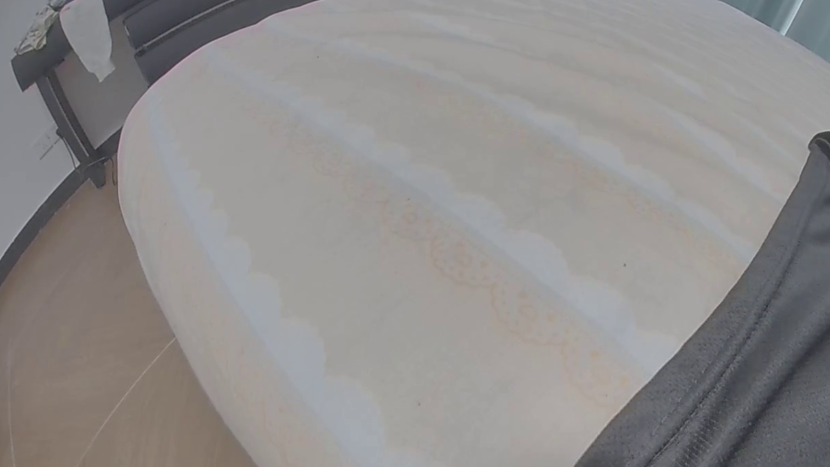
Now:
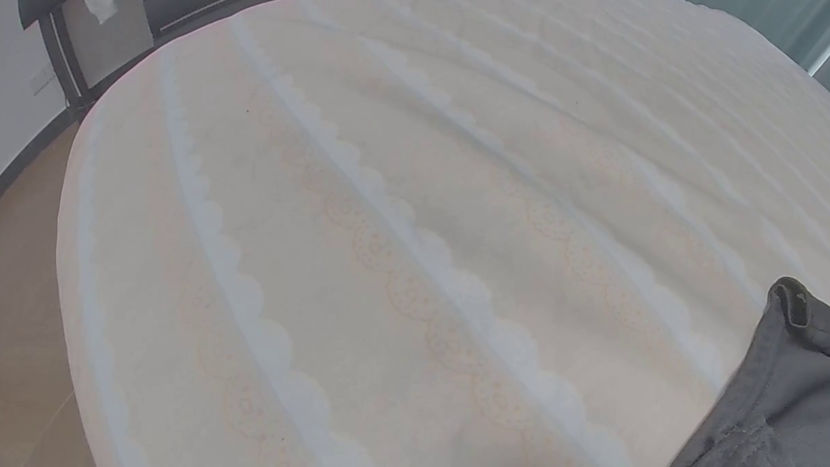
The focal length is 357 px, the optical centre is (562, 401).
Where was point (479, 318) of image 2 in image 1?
[570, 137]
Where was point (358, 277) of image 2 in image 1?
[461, 118]
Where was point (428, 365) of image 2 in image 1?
[536, 159]
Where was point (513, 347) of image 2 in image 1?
[603, 153]
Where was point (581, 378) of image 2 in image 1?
[664, 174]
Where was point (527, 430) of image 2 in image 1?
[632, 198]
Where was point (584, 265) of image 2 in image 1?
[641, 117]
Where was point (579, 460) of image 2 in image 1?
[682, 220]
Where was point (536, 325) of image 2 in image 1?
[617, 144]
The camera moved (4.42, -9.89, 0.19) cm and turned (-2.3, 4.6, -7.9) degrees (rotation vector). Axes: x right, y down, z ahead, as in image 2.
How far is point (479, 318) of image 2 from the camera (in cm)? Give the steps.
In image 1: (570, 137)
Lens distortion: too large to triangulate
Depth by eye ≈ 14.3 cm
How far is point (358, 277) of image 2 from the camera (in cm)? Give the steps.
In image 1: (461, 118)
Lens distortion: too large to triangulate
Depth by eye ≈ 13.2 cm
